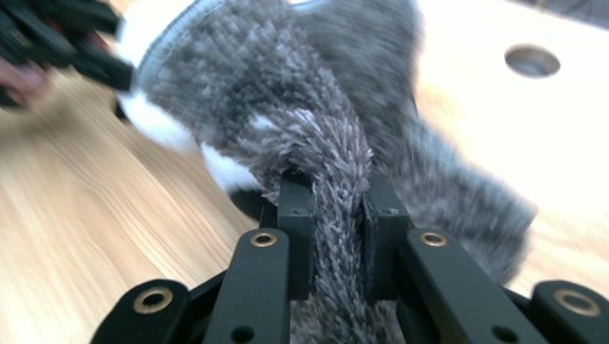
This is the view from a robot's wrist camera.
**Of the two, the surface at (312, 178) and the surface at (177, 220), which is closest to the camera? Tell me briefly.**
Looks like the surface at (312, 178).

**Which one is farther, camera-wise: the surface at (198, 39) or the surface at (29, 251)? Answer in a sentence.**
That would be the surface at (29, 251).

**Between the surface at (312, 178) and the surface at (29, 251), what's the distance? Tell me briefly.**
Estimated: 28.0 centimetres.

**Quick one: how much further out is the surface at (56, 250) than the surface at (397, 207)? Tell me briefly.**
By about 16.8 centimetres.

